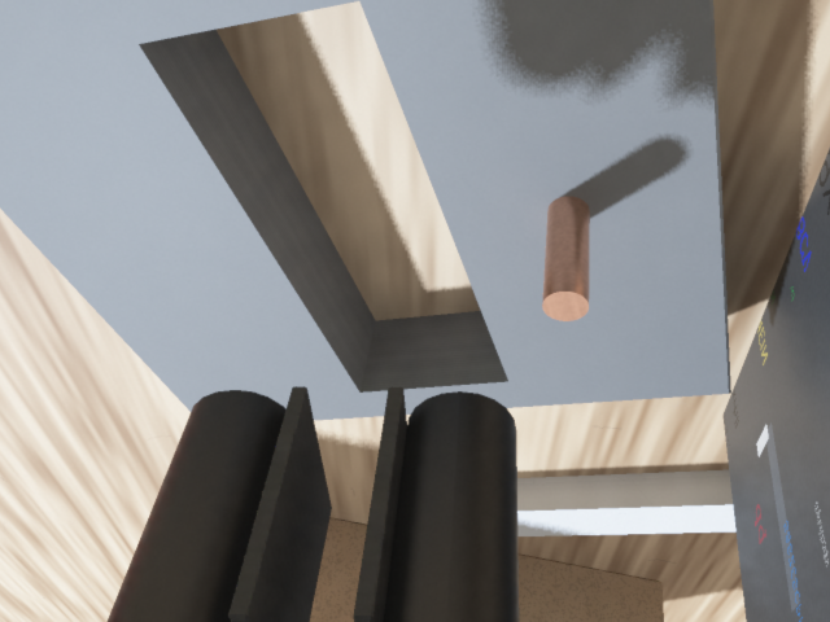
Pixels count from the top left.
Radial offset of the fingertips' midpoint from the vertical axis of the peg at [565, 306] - 24 mm
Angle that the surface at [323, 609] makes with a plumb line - 0°
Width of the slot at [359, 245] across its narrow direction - 32 mm
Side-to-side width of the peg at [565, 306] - 6 mm
